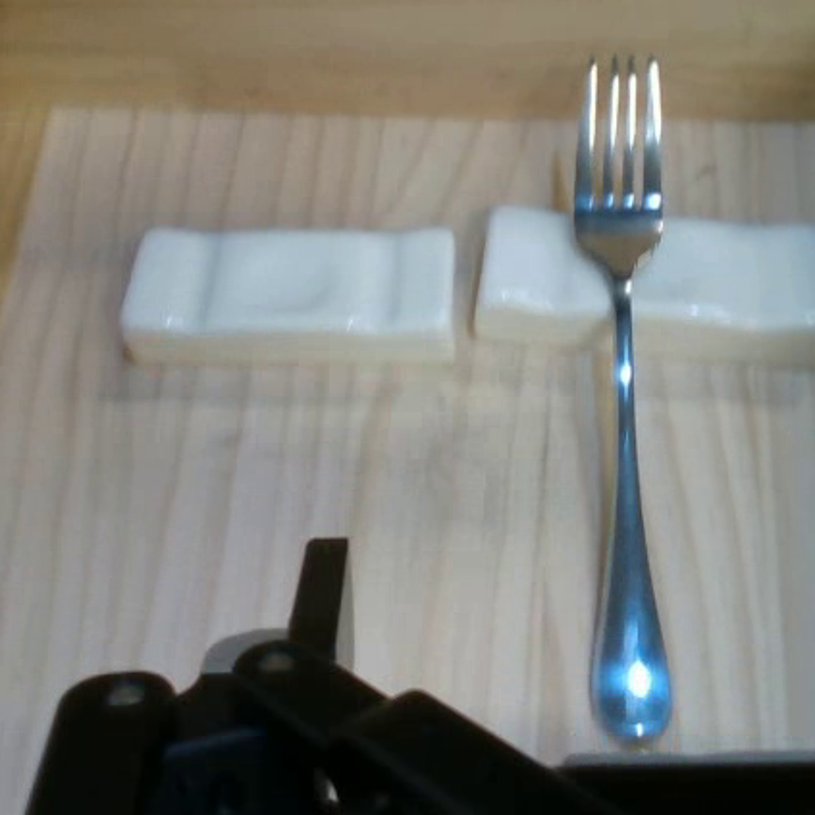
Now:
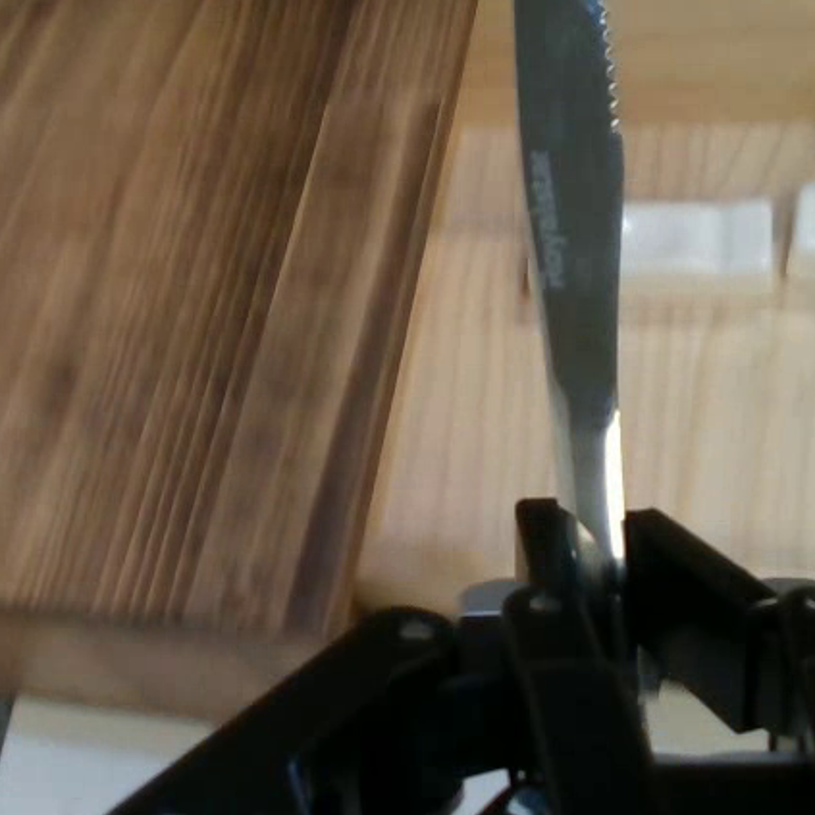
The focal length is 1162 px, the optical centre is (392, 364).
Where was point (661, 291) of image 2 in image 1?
[310, 355]
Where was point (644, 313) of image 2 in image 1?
[288, 385]
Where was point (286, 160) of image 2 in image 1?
out of view
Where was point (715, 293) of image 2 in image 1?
[381, 360]
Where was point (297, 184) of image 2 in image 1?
out of view
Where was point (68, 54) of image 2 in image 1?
out of view
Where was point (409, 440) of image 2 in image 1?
out of view
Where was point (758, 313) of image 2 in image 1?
[437, 386]
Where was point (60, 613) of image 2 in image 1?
out of view
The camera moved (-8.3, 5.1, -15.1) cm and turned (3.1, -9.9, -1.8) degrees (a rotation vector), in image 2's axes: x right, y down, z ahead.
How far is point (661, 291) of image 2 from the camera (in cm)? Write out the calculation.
Match in image 1: (310, 355)
Lens distortion: small
Without the rotation = (310, 355) rotated by (-3.1, 9.9, 1.8) degrees = (511, 419)
Disparity in x = 511 - 661 = -150 px
Pixels from centre = 511 - 392 = 119 px
Depth = (focal length * move right - pixels from centre * move ahead) / disparity = (1162 * (-8.3) - 119 * (-15.1)) / (-150) = (-9644.6 - (-1796.9)) / (-150) = -7847.7 / (-150) = 52.3 cm
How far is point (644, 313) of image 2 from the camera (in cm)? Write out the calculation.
Match in image 1: (288, 385)
Lens distortion: small
Without the rotation = (288, 385) rotated by (-3.1, 9.9, 1.8) degrees = (488, 448)
Disparity in x = 488 - 644 = -156 px
Pixels from centre = 488 - 392 = 96 px
Depth = (focal length * move right - pixels from centre * move ahead) / disparity = (1162 * (-8.3) - 96 * (-15.1)) / (-156) = (-9644.6 - (-1449.6)) / (-156) = -8195 / (-156) = 52.5 cm
